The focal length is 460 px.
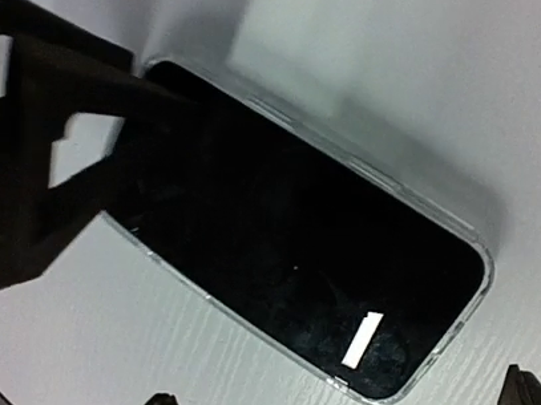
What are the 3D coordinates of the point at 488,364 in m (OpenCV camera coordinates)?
(0.079, 0.061, 0.147)

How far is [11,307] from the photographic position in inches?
9.52

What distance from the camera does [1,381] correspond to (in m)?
0.261

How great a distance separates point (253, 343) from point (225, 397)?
34 mm

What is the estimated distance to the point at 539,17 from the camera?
0.415 feet

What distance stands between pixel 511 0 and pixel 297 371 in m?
0.161

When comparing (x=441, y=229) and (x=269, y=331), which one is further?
(x=269, y=331)

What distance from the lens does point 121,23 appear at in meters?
0.187

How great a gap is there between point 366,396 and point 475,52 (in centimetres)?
13.2

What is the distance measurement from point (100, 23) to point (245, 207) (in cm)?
11.3

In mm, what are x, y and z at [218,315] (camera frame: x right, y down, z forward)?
(-22, 47, 185)

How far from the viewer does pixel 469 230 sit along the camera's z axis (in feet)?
0.476

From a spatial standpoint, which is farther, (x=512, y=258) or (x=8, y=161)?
(x=512, y=258)

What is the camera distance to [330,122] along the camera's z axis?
158 mm

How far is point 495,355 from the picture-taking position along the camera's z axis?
146mm

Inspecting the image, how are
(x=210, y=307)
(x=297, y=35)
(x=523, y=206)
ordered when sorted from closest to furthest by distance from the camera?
(x=523, y=206)
(x=297, y=35)
(x=210, y=307)

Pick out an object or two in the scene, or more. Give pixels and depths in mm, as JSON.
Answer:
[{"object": "phone", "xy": [290, 250], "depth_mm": 163}]

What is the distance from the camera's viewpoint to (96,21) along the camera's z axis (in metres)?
0.193
